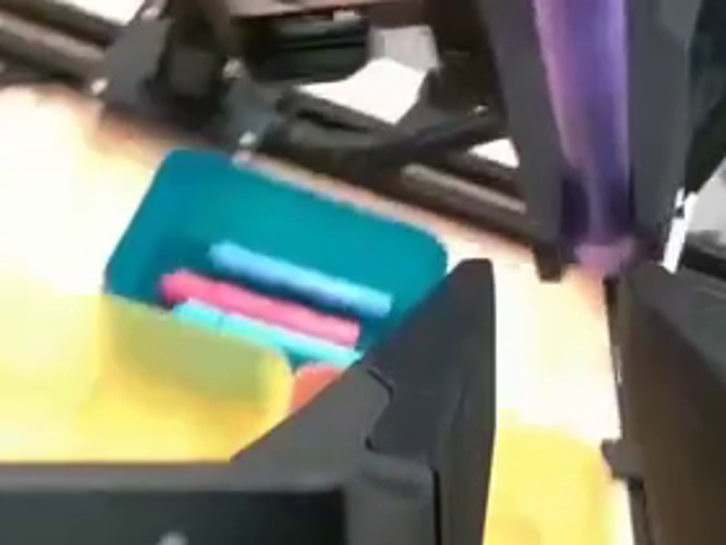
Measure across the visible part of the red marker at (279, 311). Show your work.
Real size ≈ 12.2 cm
Opposite edges: (160, 283), (356, 330)
Size in the image = √((356 - 160)² + (330 - 283)²) = 202 px
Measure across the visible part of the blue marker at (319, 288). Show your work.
Real size ≈ 12.0 cm
Opposite edges: (209, 252), (388, 311)
Size in the image = √((388 - 209)² + (311 - 252)²) = 188 px
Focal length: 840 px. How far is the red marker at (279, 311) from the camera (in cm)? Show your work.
Distance from the camera = focal length · real size / size in the image = 840 · 12.2 / 202 = 50.7 cm
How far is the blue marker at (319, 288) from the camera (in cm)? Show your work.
Distance from the camera = focal length · real size / size in the image = 840 · 12.0 / 188 = 53.6 cm
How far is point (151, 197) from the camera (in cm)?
48.0
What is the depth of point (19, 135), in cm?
54.9
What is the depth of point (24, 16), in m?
0.619
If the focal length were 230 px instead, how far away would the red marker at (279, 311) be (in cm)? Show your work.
Distance from the camera = focal length · real size / size in the image = 230 · 12.2 / 202 = 13.9 cm
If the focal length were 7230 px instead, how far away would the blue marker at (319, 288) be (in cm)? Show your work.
Distance from the camera = focal length · real size / size in the image = 7230 · 12.0 / 188 = 461.5 cm
